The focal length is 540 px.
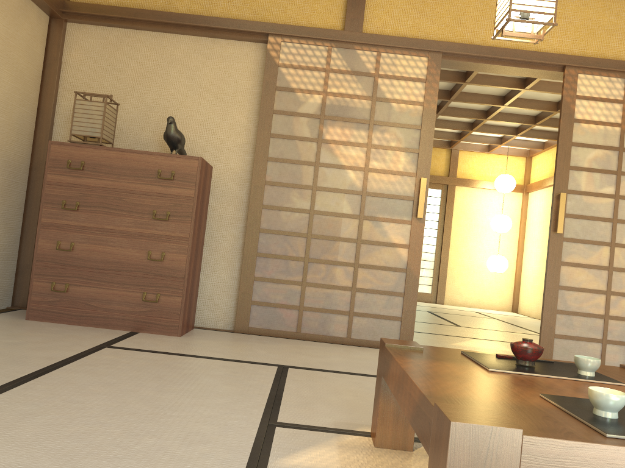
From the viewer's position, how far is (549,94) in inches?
275

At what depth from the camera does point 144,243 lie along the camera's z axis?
3.55 m

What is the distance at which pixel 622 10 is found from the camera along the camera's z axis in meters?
4.21

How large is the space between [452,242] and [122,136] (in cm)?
720

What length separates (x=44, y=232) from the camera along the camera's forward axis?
140 inches

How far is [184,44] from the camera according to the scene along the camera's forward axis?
4.20m

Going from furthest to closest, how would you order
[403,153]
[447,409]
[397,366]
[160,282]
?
[403,153], [160,282], [397,366], [447,409]

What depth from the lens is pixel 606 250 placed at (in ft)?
13.2

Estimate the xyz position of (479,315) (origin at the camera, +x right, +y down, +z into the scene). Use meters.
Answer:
(2.51, 1.24, 8.15)

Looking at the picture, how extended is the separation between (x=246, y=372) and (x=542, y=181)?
800 centimetres

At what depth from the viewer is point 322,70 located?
13.4 feet

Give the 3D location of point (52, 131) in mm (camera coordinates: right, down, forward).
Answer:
(-2004, -787, 4168)

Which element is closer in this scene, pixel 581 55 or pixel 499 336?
pixel 581 55

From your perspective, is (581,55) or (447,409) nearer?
(447,409)

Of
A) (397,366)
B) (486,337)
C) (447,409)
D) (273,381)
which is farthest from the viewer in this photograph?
(486,337)

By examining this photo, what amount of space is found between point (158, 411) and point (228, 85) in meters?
2.87

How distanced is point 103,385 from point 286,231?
2.05 meters

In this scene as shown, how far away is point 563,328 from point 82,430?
11.4 feet

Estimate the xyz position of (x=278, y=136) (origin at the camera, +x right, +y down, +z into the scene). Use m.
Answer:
(-0.25, -0.74, 4.07)

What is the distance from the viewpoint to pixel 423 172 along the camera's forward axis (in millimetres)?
4050

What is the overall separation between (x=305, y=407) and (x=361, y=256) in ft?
6.41

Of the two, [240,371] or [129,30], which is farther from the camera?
[129,30]

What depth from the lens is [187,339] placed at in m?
3.46
